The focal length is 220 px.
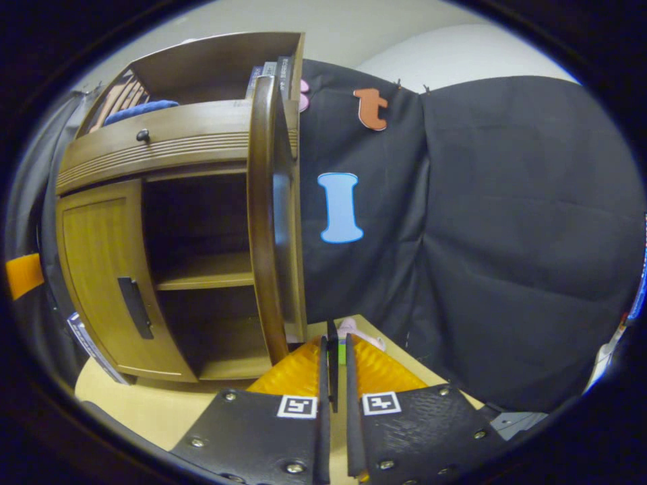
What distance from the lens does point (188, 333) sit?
52.1cm

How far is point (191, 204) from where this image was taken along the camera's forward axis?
52.2 cm

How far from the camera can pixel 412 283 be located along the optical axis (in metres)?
1.01

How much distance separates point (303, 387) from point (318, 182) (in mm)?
802

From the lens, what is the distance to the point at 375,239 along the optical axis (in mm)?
902

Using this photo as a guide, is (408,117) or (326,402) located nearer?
(326,402)

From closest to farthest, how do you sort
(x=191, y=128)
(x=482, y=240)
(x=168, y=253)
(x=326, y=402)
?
(x=326, y=402) < (x=191, y=128) < (x=168, y=253) < (x=482, y=240)

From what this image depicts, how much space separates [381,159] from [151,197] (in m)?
0.89

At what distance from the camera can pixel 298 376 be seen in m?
0.09

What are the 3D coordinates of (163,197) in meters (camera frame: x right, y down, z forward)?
(-0.464, -0.150, 0.487)

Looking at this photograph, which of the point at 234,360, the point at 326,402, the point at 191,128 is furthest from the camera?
the point at 234,360

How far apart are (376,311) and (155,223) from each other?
99.4cm

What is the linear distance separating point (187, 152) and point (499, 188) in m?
0.93

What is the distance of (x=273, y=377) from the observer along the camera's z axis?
0.09 metres

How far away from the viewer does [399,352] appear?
56.5 cm

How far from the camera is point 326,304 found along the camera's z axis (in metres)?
0.89

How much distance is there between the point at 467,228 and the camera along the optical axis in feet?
2.39

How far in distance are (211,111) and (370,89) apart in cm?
91.6

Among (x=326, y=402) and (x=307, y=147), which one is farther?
(x=307, y=147)

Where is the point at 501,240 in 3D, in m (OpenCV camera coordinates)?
(0.644, -0.015, 0.591)

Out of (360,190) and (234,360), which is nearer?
(234,360)

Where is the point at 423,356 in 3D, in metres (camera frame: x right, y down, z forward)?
(0.550, 0.715, 0.946)

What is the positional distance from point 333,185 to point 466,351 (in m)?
1.00
